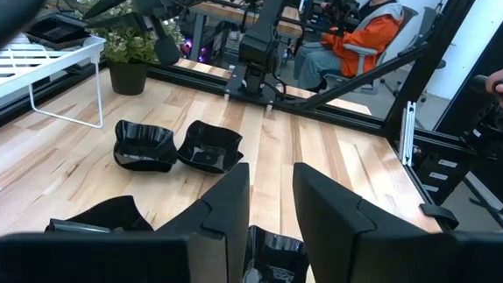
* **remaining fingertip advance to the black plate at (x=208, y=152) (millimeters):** 318
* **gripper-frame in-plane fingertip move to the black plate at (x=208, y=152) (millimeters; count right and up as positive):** [-73, -137]
